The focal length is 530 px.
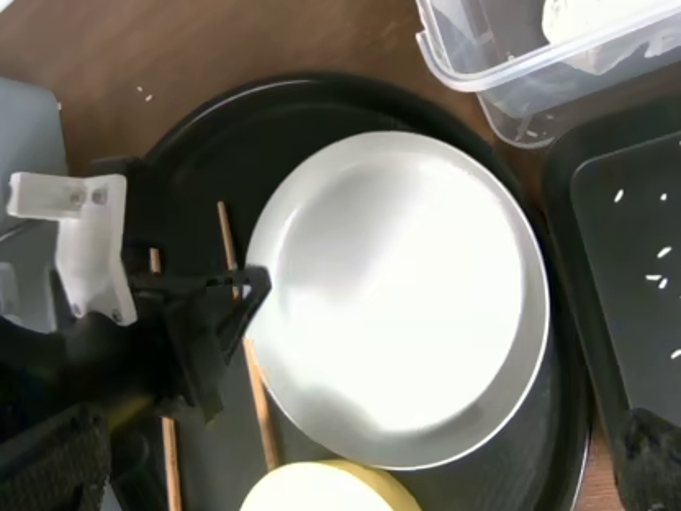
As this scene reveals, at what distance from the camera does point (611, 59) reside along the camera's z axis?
20.7 centimetres

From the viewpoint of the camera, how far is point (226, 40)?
0.388m

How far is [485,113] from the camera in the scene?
11.49 inches

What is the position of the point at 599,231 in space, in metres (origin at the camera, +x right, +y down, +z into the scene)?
(0.132, -0.012, 0.264)

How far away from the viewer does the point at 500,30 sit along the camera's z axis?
11.33 inches

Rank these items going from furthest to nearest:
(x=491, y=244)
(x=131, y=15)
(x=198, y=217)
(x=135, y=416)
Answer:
(x=131, y=15) > (x=198, y=217) > (x=491, y=244) > (x=135, y=416)

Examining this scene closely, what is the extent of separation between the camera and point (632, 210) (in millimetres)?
257

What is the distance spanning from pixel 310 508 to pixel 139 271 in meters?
0.220

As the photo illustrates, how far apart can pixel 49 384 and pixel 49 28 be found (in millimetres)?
406

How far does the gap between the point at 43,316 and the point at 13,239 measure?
0.063 m

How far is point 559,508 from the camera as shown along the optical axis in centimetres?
26.2

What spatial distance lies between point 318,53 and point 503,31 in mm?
123

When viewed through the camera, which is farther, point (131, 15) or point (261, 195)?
point (131, 15)

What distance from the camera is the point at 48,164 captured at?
45.1 cm

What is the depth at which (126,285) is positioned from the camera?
0.812 feet

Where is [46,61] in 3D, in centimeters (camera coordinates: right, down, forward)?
(-27.1, -17.9, 49.1)

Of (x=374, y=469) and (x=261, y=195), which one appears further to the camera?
(x=261, y=195)

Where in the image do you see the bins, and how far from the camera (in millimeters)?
(349,495), 291 millimeters
